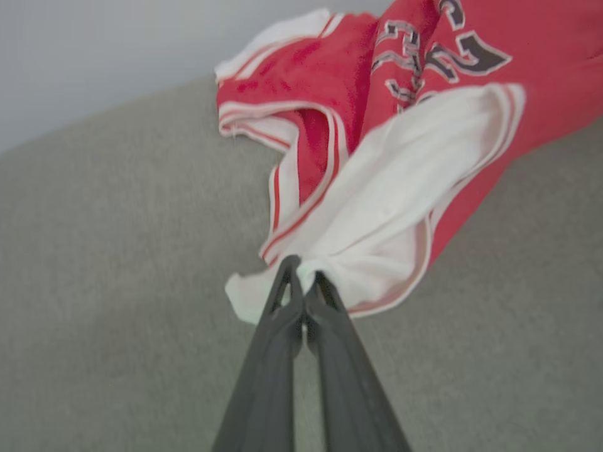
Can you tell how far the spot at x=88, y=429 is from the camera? Maybe 7.6 inches.
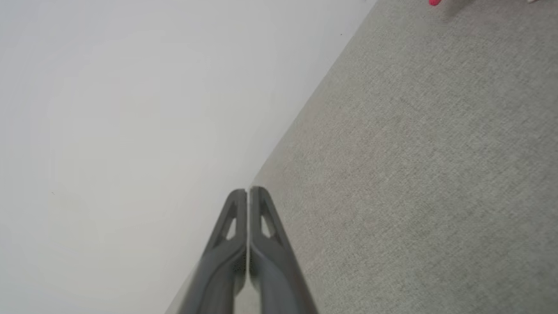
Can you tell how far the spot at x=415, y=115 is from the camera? Maybe 9.6 inches.
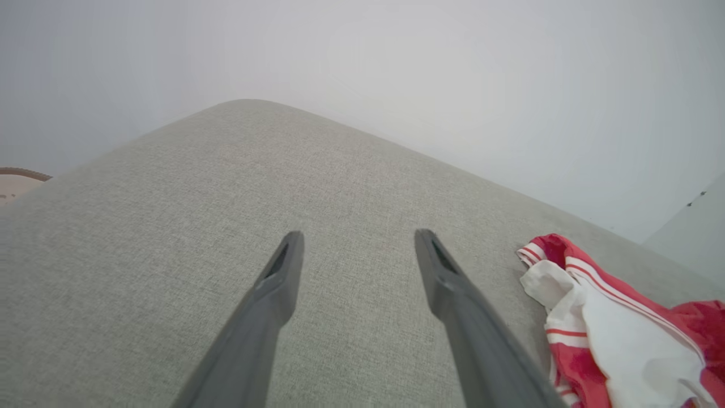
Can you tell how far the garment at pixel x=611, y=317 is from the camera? Maybe 9.2 inches.
